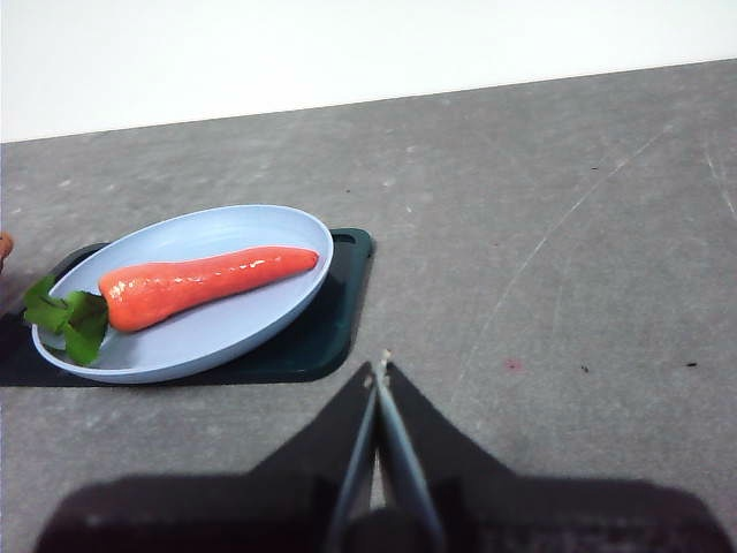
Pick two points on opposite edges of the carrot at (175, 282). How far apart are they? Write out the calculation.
Actual span ≈ 11.7 cm
Endpoints: (107, 305), (285, 246)
Apparent span = √((285 - 107)² + (305 - 246)²) = 188 px
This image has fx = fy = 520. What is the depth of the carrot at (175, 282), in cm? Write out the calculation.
Depth = focal length × actual span / apparent span = 520 × 11.7 / 188 = 32.4 cm
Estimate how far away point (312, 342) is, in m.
0.317
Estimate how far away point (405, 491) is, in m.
0.091
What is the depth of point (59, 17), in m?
0.706
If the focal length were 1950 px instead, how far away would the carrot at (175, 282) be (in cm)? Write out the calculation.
Depth = focal length × actual span / apparent span = 1950 × 11.7 / 188 = 121.4 cm
